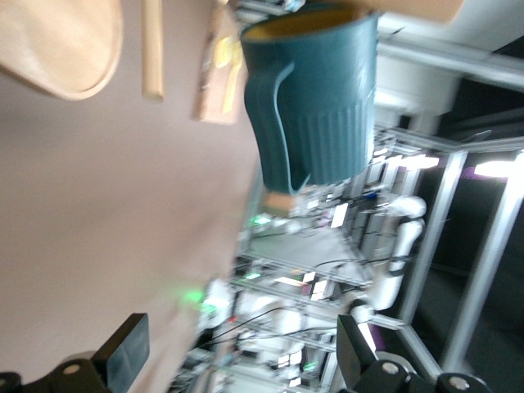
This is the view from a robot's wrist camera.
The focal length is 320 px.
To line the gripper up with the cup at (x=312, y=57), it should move 3.4 cm right and 13.4 cm up.
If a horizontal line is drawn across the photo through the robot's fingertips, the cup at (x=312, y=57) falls above it.
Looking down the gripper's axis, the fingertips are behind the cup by 0.7 cm.
